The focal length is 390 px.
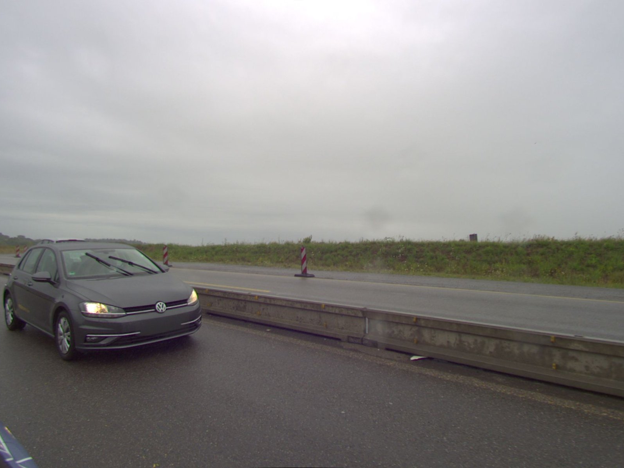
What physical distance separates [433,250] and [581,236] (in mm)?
6877

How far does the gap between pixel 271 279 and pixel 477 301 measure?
319 inches

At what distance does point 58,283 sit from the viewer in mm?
5339

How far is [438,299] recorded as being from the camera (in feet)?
31.3

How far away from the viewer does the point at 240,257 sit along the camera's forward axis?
3027 centimetres

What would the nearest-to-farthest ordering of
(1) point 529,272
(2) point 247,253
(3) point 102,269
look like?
(3) point 102,269, (1) point 529,272, (2) point 247,253

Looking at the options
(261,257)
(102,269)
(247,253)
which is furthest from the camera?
(247,253)

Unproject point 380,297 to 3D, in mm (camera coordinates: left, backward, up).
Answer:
(-1741, -10003, -1575)

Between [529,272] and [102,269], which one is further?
[529,272]

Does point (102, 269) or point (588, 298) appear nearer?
point (102, 269)

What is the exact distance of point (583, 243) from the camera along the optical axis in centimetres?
1796

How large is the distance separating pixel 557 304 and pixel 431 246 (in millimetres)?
13817

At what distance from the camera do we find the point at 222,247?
33.7 meters

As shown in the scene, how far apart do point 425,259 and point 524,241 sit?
5.57 m

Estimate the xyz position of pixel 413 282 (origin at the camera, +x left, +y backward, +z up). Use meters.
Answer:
(-3.42, -13.29, -1.61)

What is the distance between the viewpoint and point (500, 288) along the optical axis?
38.9 ft

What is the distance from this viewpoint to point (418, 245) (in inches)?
906

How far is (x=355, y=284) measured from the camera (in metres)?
13.3

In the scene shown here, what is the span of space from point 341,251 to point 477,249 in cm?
836

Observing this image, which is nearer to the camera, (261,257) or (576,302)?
(576,302)

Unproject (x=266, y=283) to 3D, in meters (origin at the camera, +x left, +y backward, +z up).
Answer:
(1.64, -13.90, -1.72)

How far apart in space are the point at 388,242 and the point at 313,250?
5.25 m

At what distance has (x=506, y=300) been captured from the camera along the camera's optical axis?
30.9 feet
